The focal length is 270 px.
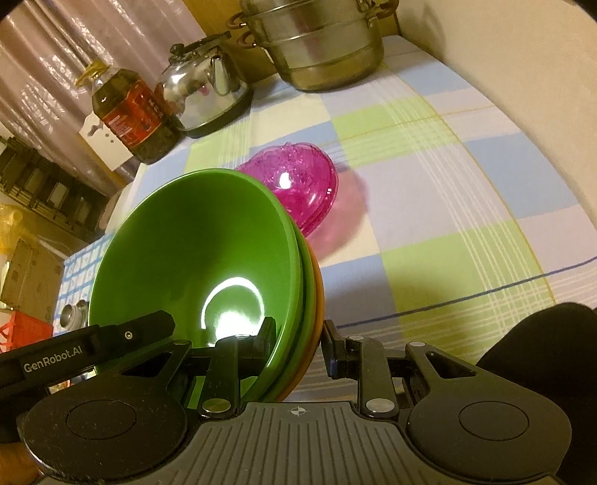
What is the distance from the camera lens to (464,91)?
0.378 metres

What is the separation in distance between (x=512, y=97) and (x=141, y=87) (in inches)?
31.67

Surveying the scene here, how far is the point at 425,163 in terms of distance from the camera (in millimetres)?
340

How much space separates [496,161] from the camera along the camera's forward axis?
29.5cm

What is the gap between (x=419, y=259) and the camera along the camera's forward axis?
0.934 feet

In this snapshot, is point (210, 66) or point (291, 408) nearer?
point (291, 408)

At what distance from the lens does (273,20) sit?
381 mm

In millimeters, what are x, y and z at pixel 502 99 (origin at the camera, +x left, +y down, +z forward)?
(-345, -266, 316)

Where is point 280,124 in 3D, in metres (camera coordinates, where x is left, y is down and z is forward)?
(0.035, -0.270, 0.520)

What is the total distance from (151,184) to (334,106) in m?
0.479

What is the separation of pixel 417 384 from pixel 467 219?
0.911 feet

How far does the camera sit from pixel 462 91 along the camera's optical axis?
0.378 metres

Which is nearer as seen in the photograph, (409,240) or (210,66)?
(409,240)

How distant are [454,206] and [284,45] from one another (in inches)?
17.06

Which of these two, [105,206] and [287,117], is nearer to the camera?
[287,117]

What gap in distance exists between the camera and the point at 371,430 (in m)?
0.049

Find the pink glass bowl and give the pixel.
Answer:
[299,187]

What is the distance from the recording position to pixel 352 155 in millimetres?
399
